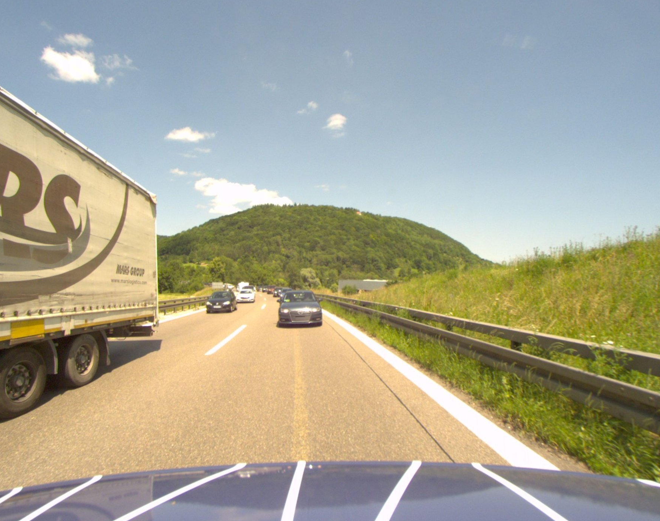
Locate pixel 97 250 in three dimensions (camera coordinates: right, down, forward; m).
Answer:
(-4.12, -0.17, 5.71)

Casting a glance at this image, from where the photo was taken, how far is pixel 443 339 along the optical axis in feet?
20.2

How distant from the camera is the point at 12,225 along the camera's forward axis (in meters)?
3.92

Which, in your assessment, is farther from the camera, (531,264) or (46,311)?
(531,264)

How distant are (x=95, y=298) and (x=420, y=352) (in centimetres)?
618

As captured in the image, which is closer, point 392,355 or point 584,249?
point 392,355

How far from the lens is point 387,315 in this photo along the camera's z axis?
409 inches

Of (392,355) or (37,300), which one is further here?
(392,355)

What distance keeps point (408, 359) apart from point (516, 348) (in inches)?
108

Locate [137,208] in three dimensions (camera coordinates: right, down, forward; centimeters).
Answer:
(-433, -116, 739)

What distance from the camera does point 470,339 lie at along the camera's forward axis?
5744 mm

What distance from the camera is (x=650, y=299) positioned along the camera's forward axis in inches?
257

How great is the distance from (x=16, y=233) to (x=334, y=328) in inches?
397

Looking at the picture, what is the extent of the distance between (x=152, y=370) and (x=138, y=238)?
9.60 ft

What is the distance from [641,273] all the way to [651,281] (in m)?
0.77

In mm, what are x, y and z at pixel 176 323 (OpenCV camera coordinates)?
(-7643, 3144, 15971)

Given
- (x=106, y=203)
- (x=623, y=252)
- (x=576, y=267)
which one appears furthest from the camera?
(x=576, y=267)

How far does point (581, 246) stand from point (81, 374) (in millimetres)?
13741

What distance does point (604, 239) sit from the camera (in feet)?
40.3

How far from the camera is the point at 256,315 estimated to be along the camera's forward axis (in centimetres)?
1977

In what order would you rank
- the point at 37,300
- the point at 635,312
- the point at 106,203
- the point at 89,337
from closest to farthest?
the point at 37,300 → the point at 89,337 → the point at 106,203 → the point at 635,312

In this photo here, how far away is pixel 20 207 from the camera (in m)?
4.10

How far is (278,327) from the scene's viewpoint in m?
13.6
